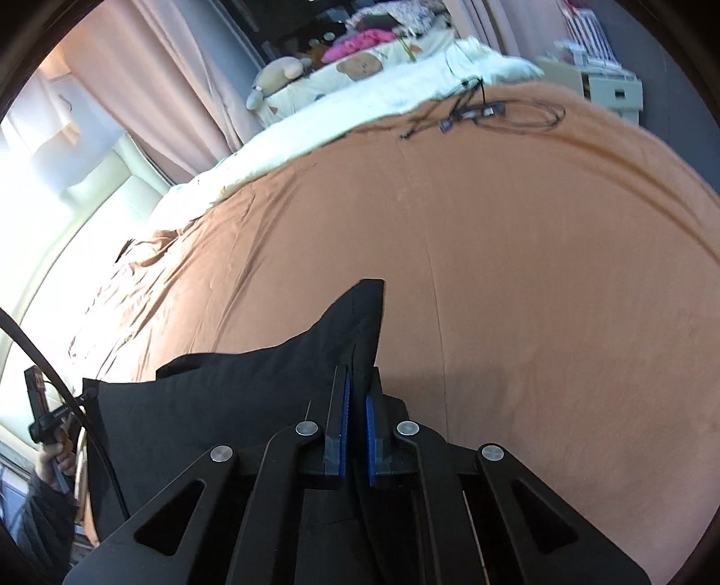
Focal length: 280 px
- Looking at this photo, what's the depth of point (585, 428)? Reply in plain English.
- 0.140 metres, roughly.
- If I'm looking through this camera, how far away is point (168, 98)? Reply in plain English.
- It's roughly 0.893 metres from the lens.
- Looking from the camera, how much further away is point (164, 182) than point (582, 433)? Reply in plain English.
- Estimated 1.084 metres.
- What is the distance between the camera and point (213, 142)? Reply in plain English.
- I'd say 1.157 metres.
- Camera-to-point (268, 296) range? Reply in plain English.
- Its depth is about 0.402 metres.
